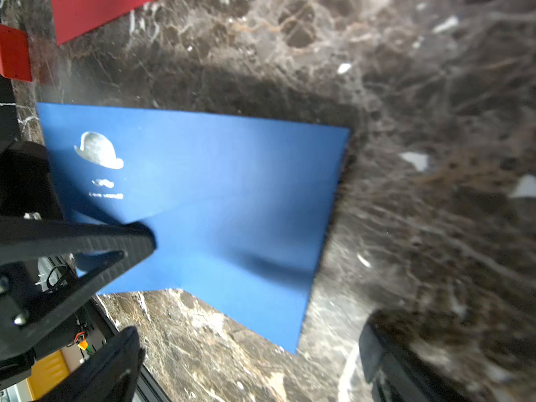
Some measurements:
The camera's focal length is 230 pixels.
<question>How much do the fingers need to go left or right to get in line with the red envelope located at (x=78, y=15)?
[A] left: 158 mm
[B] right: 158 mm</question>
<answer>A</answer>
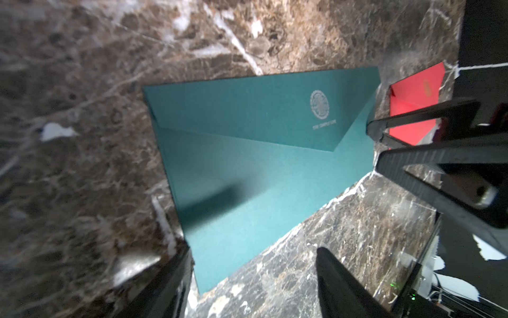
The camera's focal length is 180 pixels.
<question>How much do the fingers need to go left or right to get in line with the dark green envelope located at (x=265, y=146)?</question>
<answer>Right: 10 mm.</answer>
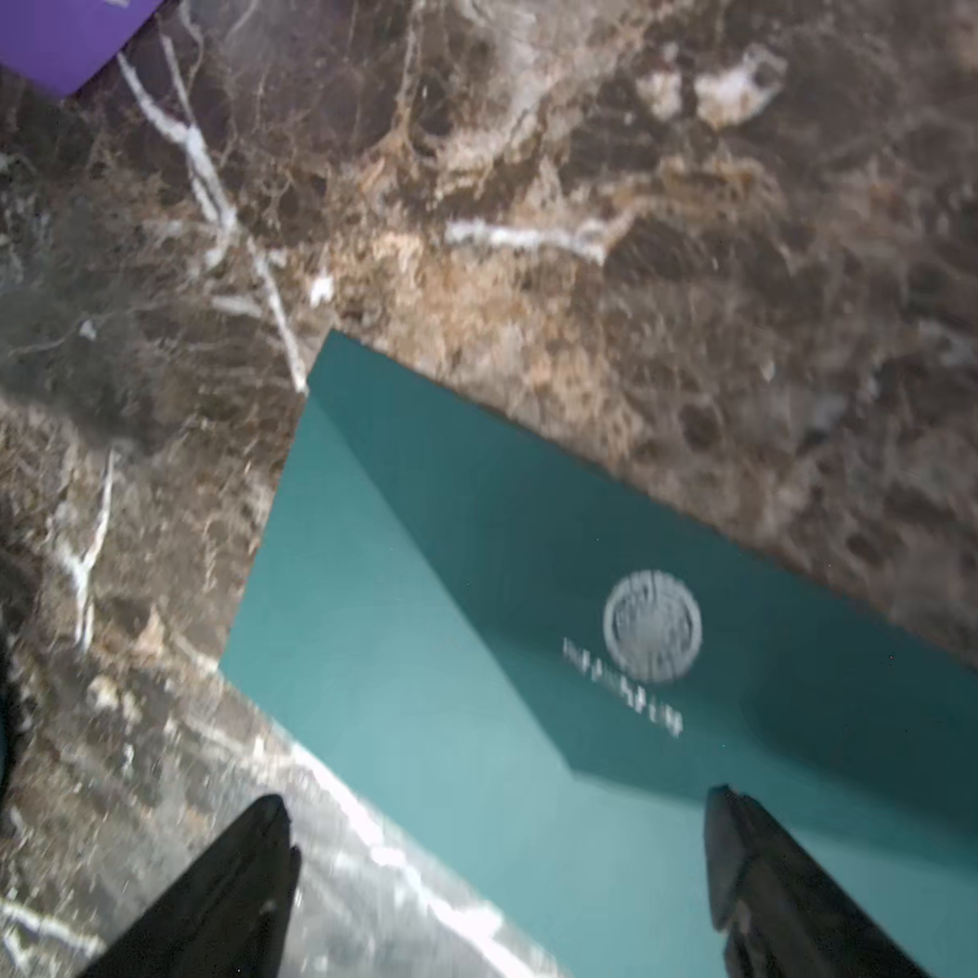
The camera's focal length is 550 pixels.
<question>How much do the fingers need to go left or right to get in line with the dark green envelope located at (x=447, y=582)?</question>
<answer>Left: 14 mm.</answer>
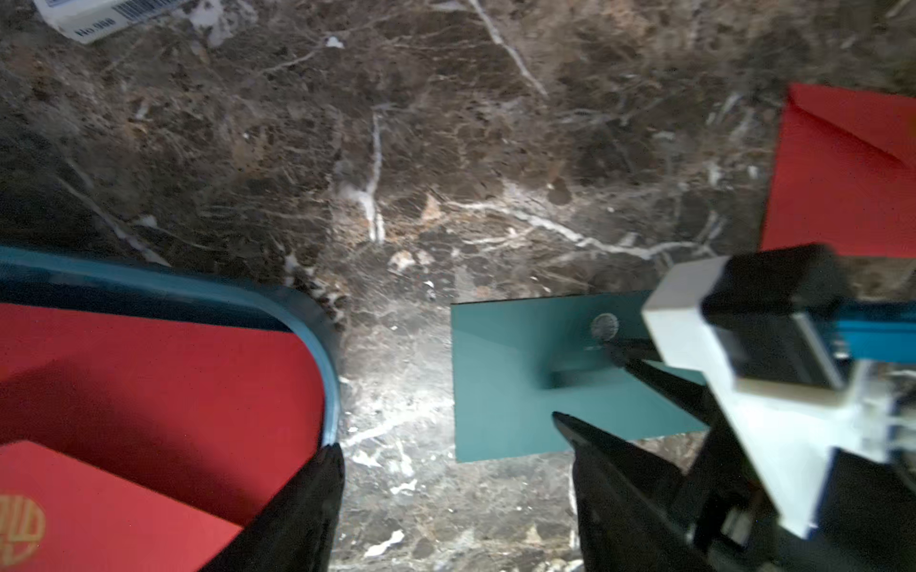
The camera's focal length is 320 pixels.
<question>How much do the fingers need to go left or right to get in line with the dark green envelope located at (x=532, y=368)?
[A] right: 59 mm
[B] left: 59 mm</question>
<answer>A</answer>
